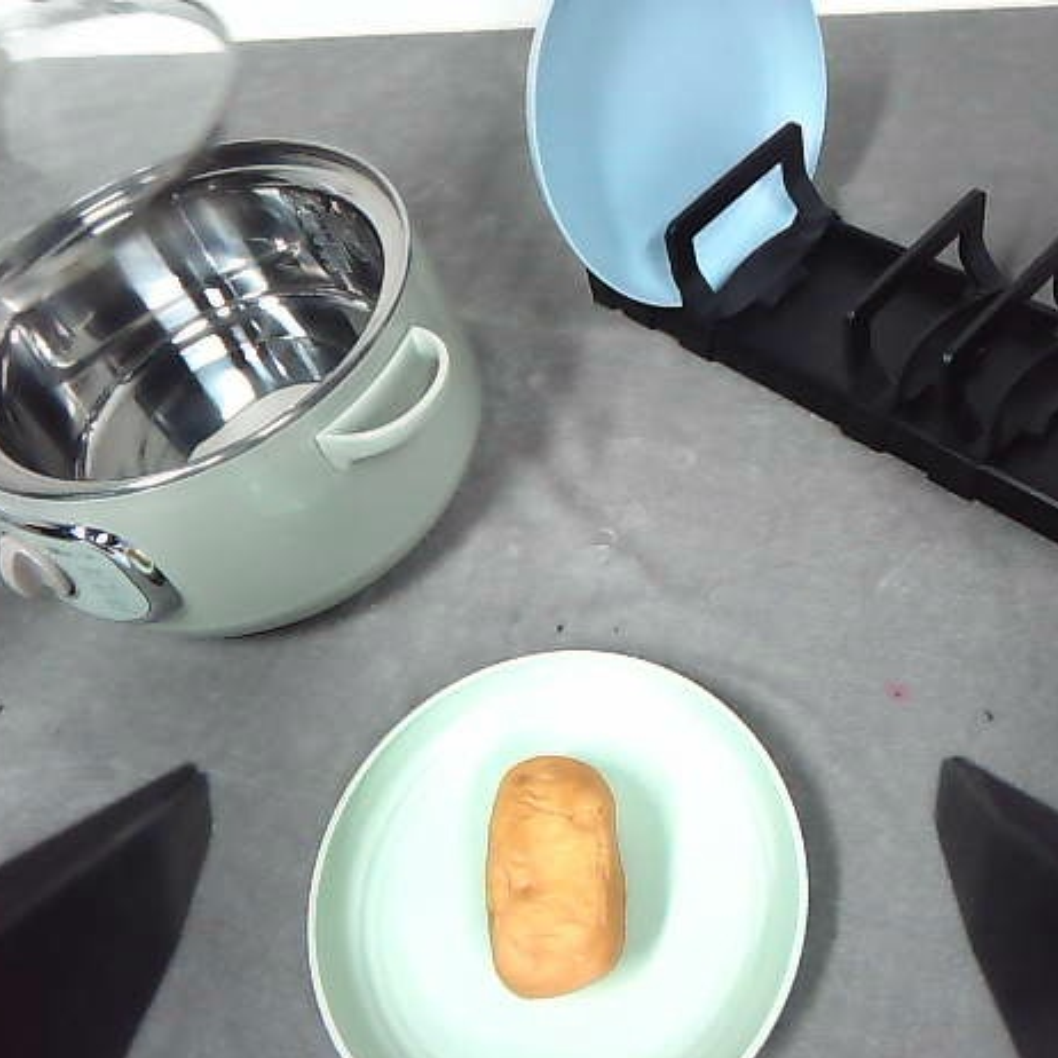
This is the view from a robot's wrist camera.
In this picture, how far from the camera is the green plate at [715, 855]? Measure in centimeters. Roughly 41.7 centimeters.
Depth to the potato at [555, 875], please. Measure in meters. Roughly 0.380 meters.
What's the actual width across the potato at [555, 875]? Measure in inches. Roughly 2.0 inches.
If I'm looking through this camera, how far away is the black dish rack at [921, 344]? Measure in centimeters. Roughly 52.6 centimeters.
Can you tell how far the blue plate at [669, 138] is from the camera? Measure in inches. Roughly 22.4 inches.
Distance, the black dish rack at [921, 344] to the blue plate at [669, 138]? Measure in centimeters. Roughly 17.8 centimeters.
